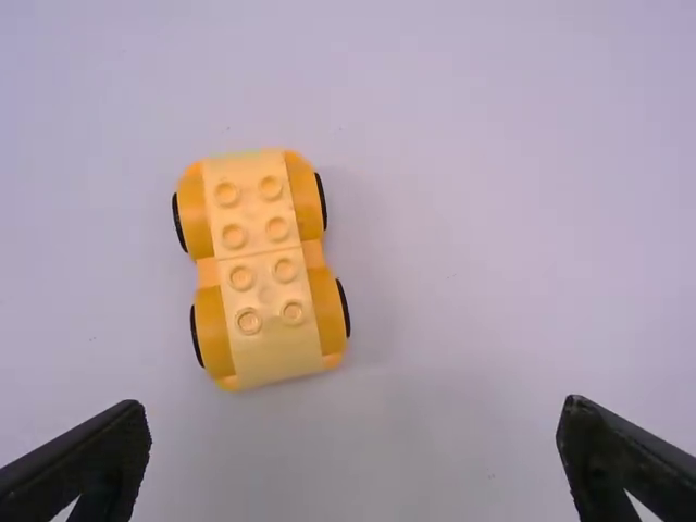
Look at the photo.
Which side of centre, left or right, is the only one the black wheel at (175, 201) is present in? left
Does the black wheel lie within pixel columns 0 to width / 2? yes
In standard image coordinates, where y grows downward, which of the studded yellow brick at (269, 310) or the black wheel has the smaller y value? the black wheel
